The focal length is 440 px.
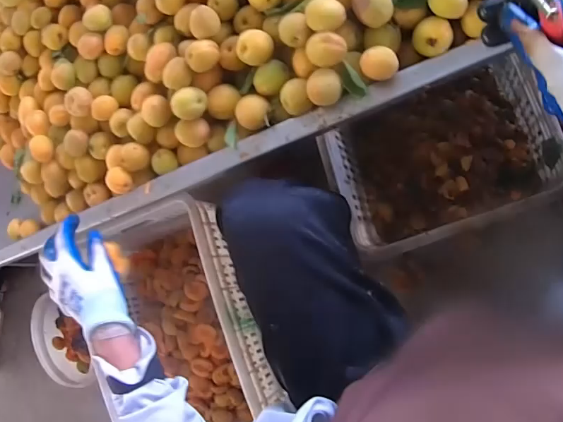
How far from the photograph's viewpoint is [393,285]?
865 mm

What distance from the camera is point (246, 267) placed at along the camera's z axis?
1.525 feet

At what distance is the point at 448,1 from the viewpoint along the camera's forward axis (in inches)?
15.71

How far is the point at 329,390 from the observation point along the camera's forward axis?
1.530 feet

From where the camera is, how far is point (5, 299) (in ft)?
4.344

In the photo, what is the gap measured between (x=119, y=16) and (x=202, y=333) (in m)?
0.644

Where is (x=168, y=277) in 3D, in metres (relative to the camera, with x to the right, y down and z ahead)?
(-0.251, 0.155, 0.947)

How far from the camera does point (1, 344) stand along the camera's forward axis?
1364mm

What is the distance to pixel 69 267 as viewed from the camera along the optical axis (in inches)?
17.84

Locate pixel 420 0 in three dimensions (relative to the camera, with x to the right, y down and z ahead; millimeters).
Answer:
(153, -224, 413)

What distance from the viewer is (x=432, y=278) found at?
2.874 feet

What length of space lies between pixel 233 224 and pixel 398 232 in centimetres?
43.1

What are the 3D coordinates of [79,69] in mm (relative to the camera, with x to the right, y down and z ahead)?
(-310, -205, 582)

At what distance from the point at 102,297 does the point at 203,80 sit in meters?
0.290

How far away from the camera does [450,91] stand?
77.7 centimetres
